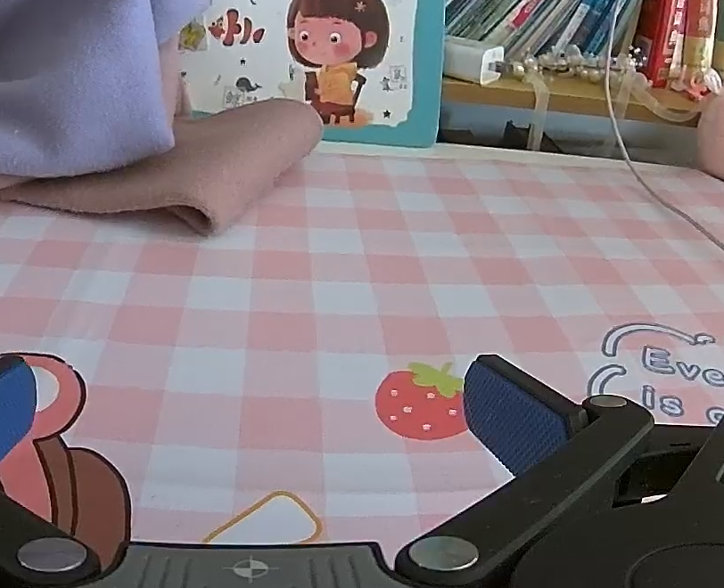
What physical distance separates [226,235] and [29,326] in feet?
0.370

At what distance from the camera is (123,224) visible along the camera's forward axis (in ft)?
1.051

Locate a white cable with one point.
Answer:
[715,233]

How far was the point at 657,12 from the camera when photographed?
0.517 meters

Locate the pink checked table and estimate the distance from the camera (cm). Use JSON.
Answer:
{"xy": [358, 287], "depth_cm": 29.4}

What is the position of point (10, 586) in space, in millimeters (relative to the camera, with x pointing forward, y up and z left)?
(53, -29, 32)

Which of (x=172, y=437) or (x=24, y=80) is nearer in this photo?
(x=172, y=437)

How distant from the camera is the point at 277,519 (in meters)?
0.182

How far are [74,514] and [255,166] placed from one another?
0.223 meters

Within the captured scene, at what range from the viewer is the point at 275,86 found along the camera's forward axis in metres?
0.447

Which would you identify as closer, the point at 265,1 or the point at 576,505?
the point at 576,505

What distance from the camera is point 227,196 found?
327mm

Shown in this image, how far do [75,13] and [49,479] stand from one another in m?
0.236

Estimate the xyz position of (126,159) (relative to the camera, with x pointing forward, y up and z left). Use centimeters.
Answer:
(32.6, 6.9, 12.2)

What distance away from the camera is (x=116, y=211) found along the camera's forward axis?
330 mm

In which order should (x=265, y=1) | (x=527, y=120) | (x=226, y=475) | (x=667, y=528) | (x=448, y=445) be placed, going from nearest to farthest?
(x=667, y=528) < (x=226, y=475) < (x=448, y=445) < (x=265, y=1) < (x=527, y=120)

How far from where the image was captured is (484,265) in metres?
0.321

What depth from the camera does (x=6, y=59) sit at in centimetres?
31.4

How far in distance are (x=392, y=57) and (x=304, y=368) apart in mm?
284
